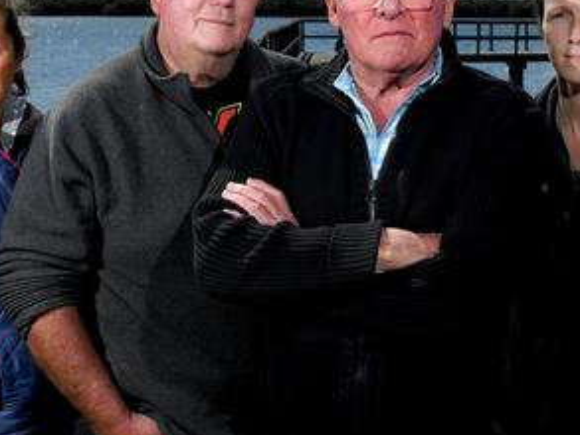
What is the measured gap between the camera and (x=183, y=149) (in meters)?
2.30

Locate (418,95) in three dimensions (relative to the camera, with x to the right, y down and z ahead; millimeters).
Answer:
(275, -260, 2003)

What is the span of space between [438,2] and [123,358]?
3.74 feet

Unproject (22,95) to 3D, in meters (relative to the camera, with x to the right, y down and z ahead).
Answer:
(-0.75, -0.34, 2.72)

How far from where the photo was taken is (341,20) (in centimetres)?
205

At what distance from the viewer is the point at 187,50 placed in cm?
236

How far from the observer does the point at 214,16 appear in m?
2.33

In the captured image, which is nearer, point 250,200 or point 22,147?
point 250,200

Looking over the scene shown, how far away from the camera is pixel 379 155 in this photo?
6.57 ft

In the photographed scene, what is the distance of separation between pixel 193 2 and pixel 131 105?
0.97 feet

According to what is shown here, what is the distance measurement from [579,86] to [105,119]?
112cm

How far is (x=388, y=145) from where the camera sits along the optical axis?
197 centimetres

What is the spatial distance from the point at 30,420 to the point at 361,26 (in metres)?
1.32

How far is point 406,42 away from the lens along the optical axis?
200cm

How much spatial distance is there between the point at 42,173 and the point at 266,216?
671mm

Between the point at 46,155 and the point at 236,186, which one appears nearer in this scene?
the point at 236,186

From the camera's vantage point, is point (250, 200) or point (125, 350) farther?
point (125, 350)

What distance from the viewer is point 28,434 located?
2.47 meters

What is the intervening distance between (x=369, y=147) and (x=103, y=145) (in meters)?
0.67

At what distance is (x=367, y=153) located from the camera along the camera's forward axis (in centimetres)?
198

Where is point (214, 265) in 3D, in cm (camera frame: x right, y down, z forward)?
(-15, 10, 196)
